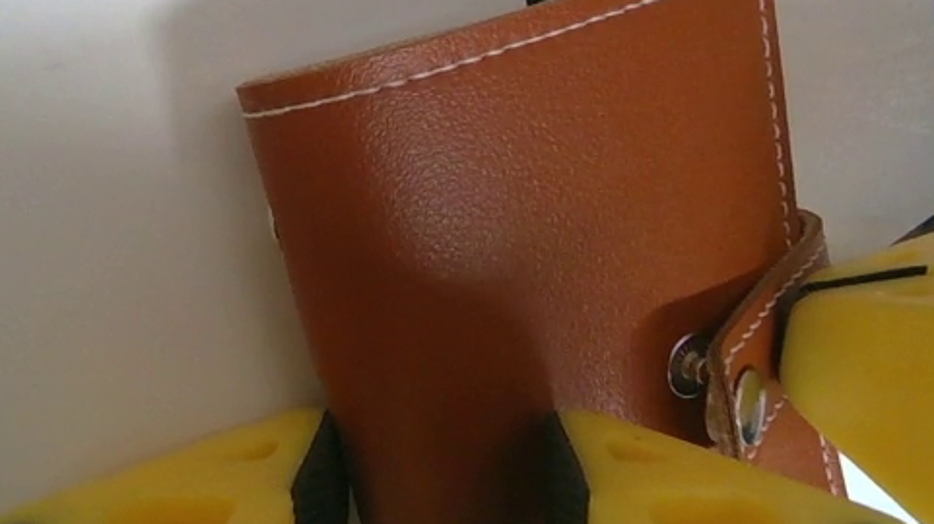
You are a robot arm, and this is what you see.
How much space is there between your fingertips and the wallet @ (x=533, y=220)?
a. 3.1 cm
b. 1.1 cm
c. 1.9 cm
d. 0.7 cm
a

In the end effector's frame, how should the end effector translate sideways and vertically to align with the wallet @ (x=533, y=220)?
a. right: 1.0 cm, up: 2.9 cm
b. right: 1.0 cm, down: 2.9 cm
a

